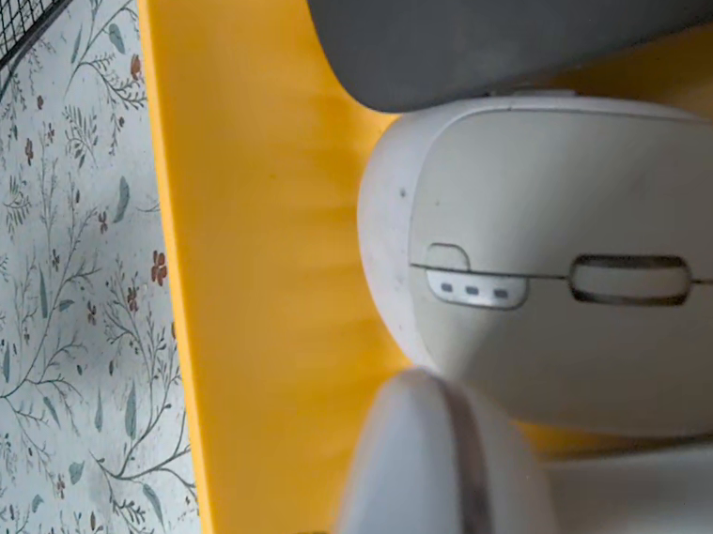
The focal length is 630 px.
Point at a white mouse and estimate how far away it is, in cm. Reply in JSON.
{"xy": [569, 228], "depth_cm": 11.2}
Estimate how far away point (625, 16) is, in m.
0.10
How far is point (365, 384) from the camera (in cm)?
17.9
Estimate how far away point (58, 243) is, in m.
0.40
